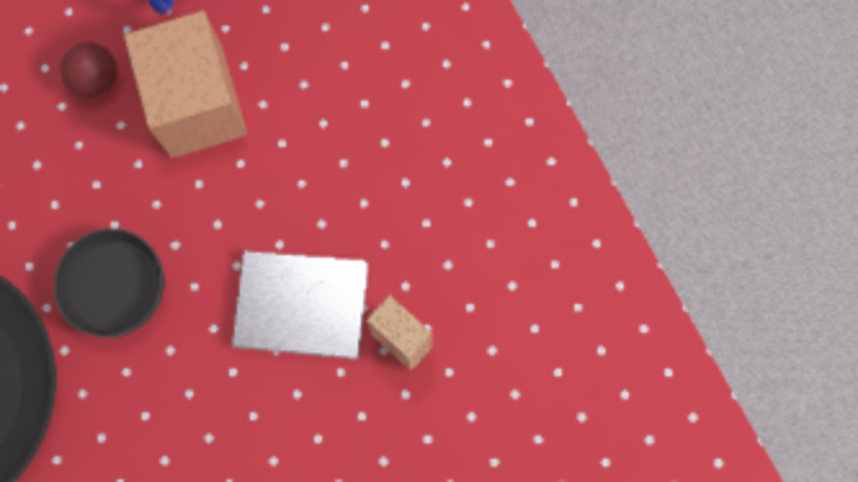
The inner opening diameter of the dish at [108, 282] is 0.08 m.
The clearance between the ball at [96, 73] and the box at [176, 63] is 0.02 m.
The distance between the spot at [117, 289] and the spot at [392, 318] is 0.22 m.
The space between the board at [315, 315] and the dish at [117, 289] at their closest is 0.05 m.
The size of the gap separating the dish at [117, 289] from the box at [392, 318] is 0.15 m.
